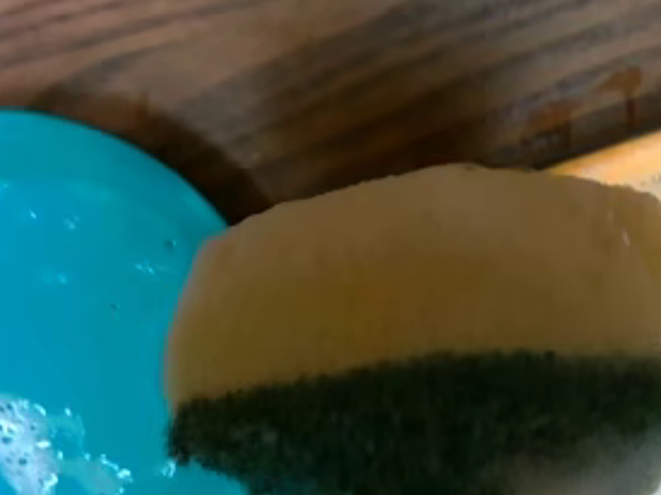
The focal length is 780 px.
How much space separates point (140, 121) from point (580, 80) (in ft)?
0.297

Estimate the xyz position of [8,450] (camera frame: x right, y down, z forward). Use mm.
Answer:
(-70, 45, 186)

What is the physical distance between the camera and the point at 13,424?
184 mm

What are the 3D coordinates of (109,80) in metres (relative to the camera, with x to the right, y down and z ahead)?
(-0.042, -0.033, 0.167)

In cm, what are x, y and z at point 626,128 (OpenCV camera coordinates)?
(6.3, -2.6, 16.0)

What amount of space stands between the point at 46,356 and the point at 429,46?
104 mm

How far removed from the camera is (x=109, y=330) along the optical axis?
177 mm

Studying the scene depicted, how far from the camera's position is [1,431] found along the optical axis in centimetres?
18.5

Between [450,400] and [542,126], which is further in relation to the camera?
[542,126]

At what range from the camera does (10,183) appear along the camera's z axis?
0.168m

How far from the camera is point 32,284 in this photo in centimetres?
17.5

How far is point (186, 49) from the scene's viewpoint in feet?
0.539

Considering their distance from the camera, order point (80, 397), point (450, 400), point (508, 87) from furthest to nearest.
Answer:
point (80, 397), point (508, 87), point (450, 400)

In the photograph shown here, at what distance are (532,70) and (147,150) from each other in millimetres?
81

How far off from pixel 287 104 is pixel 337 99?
1.0cm

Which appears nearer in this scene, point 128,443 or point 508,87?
point 508,87

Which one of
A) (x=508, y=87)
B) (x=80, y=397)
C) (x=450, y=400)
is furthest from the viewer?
(x=80, y=397)

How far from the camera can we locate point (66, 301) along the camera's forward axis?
0.176m

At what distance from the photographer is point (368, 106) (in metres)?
0.164

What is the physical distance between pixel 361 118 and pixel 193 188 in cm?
3.7

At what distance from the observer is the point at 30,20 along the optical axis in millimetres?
166

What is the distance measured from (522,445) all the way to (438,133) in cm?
10.0
